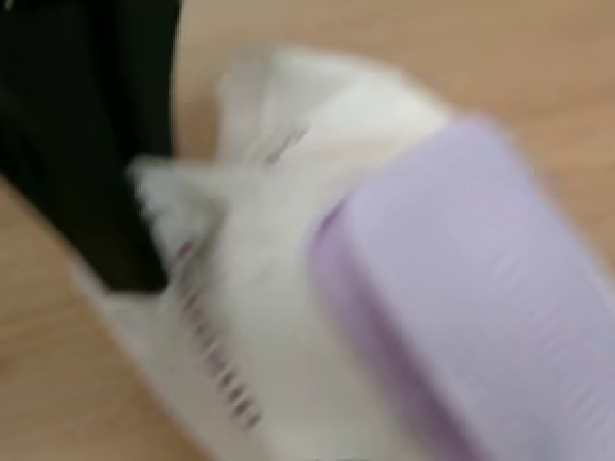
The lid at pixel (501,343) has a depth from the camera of 174 mm.
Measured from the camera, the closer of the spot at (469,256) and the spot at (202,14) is the spot at (469,256).
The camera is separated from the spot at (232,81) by 226 mm.
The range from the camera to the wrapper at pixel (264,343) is 180 mm.
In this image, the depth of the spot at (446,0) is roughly 310 mm.
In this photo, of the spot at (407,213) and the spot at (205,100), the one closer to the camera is the spot at (407,213).
